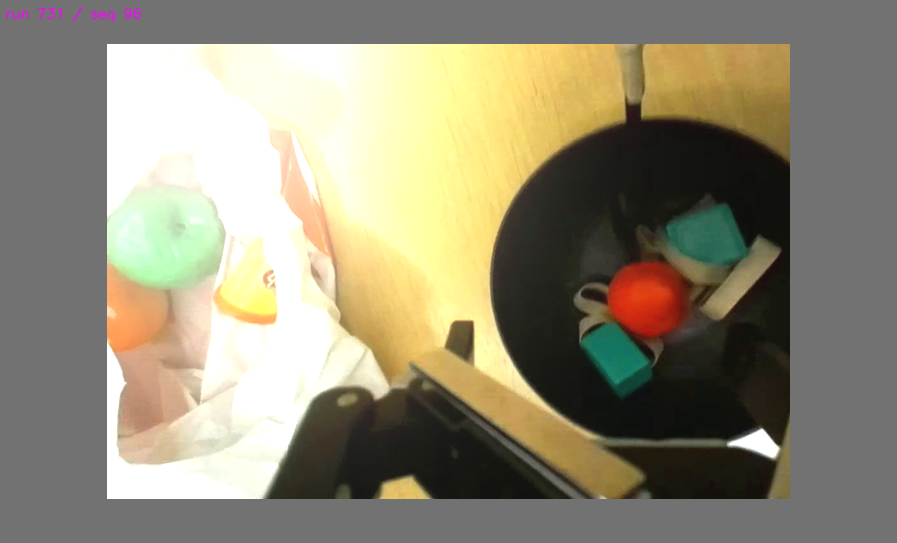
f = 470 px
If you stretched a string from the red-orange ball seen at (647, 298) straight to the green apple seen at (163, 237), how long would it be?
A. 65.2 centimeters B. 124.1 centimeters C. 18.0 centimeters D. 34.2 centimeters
D.

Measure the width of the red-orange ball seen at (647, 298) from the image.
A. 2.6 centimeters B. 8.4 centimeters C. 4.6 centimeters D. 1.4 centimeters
C.

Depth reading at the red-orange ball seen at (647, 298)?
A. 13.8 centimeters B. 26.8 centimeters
B.

